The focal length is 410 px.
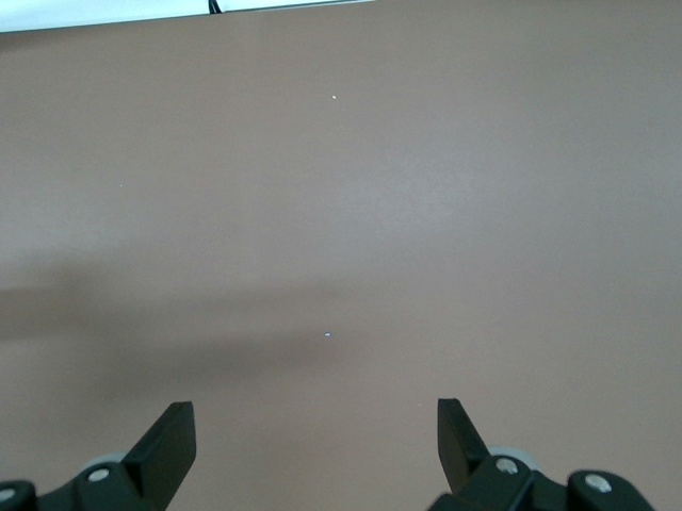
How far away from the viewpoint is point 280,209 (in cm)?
60.1

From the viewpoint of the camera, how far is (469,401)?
0.609 metres

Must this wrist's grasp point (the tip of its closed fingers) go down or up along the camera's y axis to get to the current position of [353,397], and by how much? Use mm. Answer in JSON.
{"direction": "down", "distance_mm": 150}

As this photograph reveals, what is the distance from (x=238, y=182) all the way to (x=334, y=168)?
141mm

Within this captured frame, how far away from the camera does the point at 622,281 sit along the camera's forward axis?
595 mm

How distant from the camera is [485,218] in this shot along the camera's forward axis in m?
0.595

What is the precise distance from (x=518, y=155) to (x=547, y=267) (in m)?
0.167

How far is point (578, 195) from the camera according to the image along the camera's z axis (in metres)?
0.589

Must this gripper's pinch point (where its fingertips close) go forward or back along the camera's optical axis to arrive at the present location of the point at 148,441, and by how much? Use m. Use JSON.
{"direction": "back", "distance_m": 0.044}

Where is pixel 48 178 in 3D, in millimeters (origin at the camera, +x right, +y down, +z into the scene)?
(-438, -117, 606)

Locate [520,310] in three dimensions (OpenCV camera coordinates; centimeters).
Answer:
(25.9, 7.8, 60.1)

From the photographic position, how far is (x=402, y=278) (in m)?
0.603

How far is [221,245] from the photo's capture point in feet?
1.989

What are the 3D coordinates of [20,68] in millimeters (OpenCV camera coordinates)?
(-472, -276, 598)

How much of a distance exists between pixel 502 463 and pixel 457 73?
0.585 m

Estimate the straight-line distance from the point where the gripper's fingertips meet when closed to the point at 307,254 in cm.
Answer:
44.7

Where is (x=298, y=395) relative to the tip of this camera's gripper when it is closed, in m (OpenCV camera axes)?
(-0.056, 0.147, 0.451)

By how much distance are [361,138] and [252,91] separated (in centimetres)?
17.3

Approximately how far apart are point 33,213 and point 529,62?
0.757m

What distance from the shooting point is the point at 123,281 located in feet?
2.011

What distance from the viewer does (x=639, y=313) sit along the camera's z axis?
0.597m

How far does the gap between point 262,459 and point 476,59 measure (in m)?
0.667

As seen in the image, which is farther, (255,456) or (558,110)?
(255,456)
